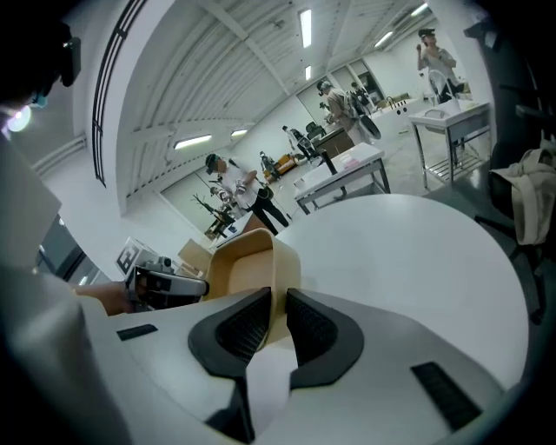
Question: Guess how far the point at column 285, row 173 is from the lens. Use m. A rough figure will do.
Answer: From the viewpoint of this photo, the point at column 285, row 173 is 5.77 m away.

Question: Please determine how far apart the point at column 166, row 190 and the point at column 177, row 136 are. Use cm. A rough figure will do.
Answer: The segment joining the point at column 166, row 190 and the point at column 177, row 136 has a length of 169 cm.

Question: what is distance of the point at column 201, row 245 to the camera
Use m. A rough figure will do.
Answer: The point at column 201, row 245 has a depth from the camera of 3.44 m.

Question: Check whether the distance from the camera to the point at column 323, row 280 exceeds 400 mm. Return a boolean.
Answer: False

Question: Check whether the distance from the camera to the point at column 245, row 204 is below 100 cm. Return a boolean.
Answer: False

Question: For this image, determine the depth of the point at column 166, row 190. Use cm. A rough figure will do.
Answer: The camera sees the point at column 166, row 190 at a depth of 308 cm.

